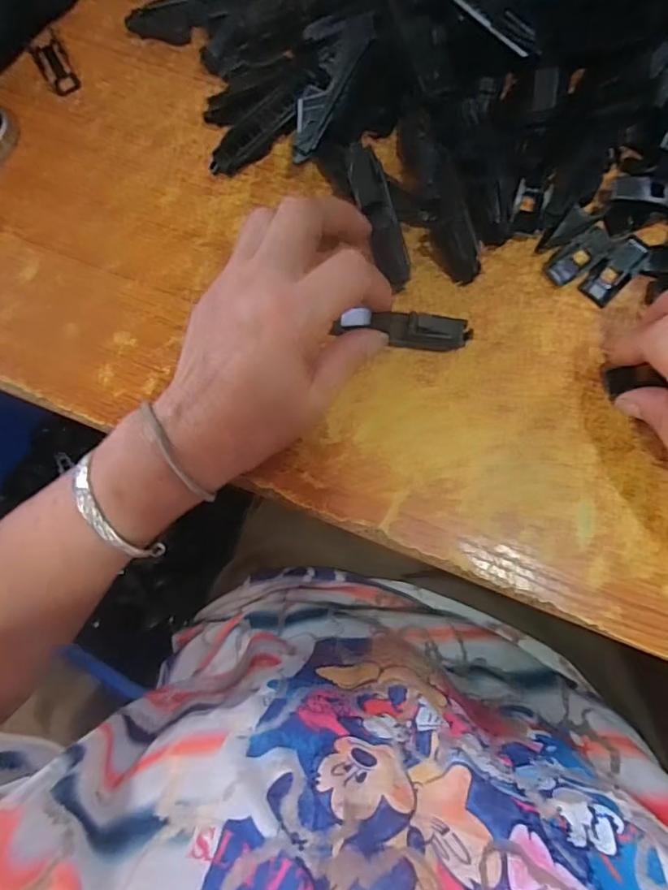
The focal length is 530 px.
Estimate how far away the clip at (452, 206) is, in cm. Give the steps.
Edges: (435, 148), (475, 279)
True span ≈ 7.6 cm
Apparent span = √((475 - 435)² + (279 - 148)²) = 137 px
Depth = focal length × true span / apparent span = 530 × 7.6 / 137 = 29.4 cm
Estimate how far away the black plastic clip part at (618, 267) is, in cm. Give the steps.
Edges: (642, 241), (589, 299)
True span ≈ 4.5 cm
Apparent span = √((642 - 589)² + (299 - 241)²) = 79 px
Depth = focal length × true span / apparent span = 530 × 4.5 / 79 = 30.2 cm
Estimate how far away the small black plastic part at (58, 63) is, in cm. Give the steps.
Edges: (43, 39), (74, 93)
True span ≈ 4.0 cm
Apparent span = √((74 - 43)² + (93 - 39)²) = 62 px
Depth = focal length × true span / apparent span = 530 × 4.0 / 62 = 34.2 cm
